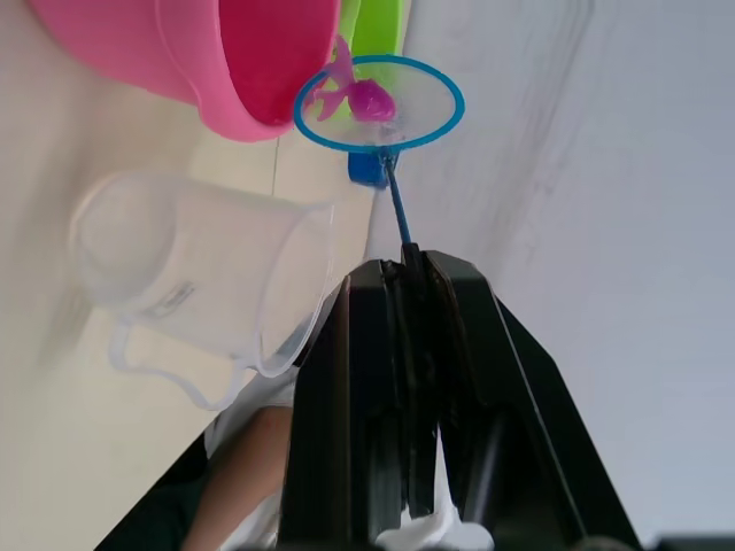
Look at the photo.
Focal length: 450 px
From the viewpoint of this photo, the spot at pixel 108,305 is 0.248 meters away.
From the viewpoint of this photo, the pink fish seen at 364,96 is 0.201 meters away.
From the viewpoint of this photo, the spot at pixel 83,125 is 0.210 meters away.
